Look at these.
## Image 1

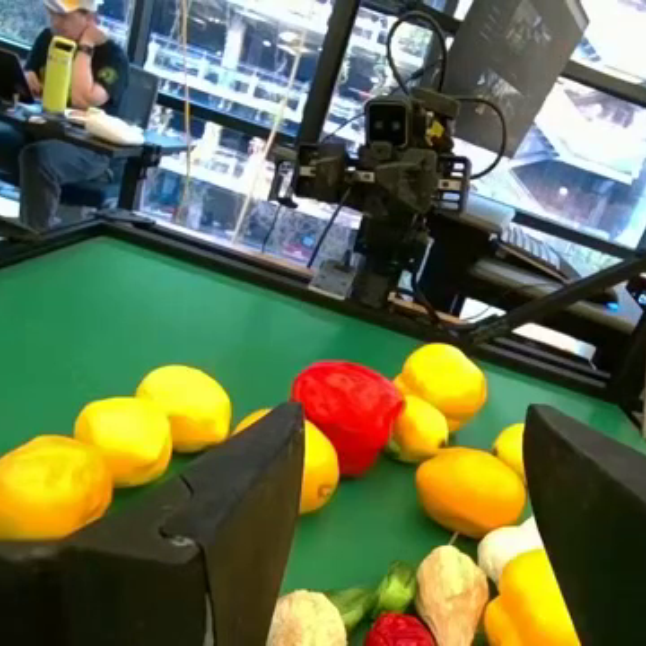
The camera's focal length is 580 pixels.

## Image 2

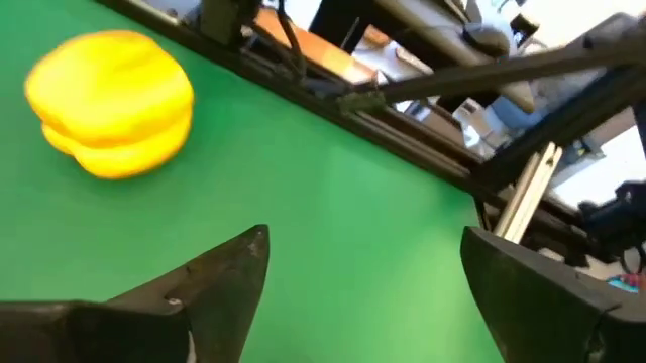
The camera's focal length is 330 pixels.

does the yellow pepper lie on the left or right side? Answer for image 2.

left

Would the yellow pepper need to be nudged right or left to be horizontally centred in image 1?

left

